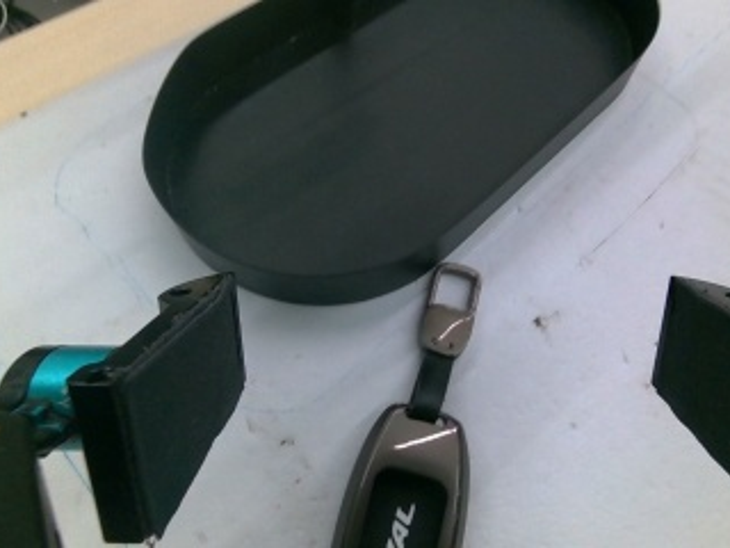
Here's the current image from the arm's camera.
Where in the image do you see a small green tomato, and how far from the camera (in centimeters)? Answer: I can't answer that: there isn't a small green tomato in the photo.
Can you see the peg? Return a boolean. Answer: False
